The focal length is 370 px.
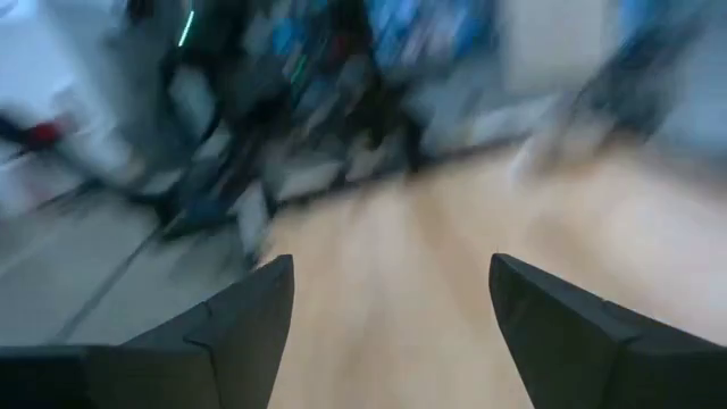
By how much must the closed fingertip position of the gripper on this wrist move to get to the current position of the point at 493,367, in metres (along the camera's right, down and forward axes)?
(0.119, 0.138, 0.247)

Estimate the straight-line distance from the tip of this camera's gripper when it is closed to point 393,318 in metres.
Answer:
0.36

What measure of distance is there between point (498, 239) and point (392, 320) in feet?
0.64

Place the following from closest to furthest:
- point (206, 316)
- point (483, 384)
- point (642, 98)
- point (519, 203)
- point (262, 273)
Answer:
1. point (206, 316)
2. point (262, 273)
3. point (483, 384)
4. point (519, 203)
5. point (642, 98)

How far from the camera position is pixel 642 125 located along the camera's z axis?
673 mm

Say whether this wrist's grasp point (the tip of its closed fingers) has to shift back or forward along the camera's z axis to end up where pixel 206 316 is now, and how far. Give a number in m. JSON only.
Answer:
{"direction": "back", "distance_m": 0.042}

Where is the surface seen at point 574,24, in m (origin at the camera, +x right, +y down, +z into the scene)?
(0.326, -0.277, 0.556)

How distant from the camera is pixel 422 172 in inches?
31.05

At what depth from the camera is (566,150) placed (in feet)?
2.22

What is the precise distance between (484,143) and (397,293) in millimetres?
471

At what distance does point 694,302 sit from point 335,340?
372mm

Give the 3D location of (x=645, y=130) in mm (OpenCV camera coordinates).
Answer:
(512, -137, 655)

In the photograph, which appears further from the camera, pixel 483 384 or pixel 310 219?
pixel 310 219

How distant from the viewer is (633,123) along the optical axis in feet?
2.26

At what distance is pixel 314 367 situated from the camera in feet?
1.39

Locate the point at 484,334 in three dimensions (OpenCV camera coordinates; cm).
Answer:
(13.3, 13.6, 39.2)

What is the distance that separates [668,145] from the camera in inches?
23.24

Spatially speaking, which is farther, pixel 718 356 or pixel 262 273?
pixel 262 273

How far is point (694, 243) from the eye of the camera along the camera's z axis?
1.347ft

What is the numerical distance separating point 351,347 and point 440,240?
215 millimetres

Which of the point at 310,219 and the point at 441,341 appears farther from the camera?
the point at 310,219

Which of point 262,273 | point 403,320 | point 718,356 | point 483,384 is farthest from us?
point 403,320

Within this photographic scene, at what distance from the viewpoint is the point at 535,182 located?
0.62 meters

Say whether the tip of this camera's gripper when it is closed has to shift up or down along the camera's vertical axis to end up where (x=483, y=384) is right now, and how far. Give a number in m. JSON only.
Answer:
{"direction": "down", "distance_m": 0.149}

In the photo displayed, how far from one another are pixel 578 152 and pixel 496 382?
0.49m

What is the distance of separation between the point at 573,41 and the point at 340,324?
1.809 ft

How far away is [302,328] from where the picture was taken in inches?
19.00
